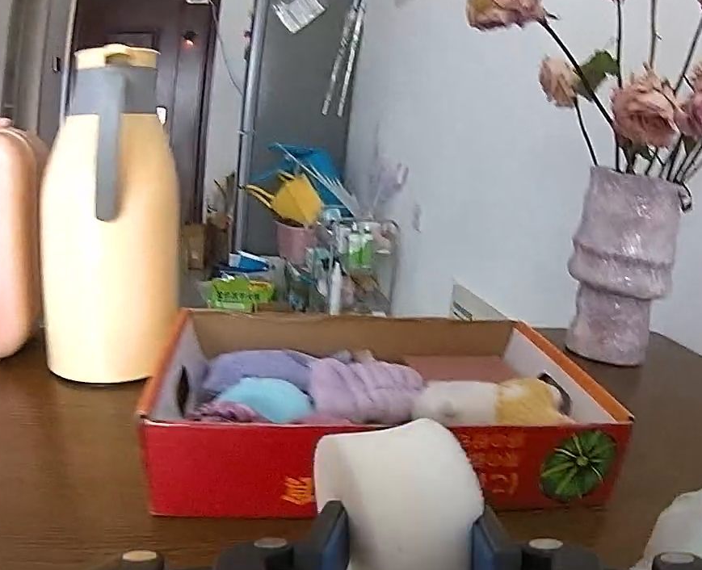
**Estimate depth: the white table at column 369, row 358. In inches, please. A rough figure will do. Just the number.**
Not in frame.

**what is distance of the red cardboard box at column 226, row 472 to the camera
In inches, please. A rough figure will do. Just the number.**
14

**From this vantage point, how far off is the bent white foam block? In inches, please. A rough figure will do. Just the number.**
5

**What's the depth of the dark wooden table at column 11, row 475 in this frame? In inches, please. A rough figure will do. Just the number.**
15

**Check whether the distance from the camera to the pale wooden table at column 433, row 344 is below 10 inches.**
No pale wooden table visible.

**Where along the depth axis is the spot at pixel column 357, row 349, counting from the camera? In inches, please. A rough figure will do. Just the number.**
22

**Do you have the grey handle in sight?**
Yes.

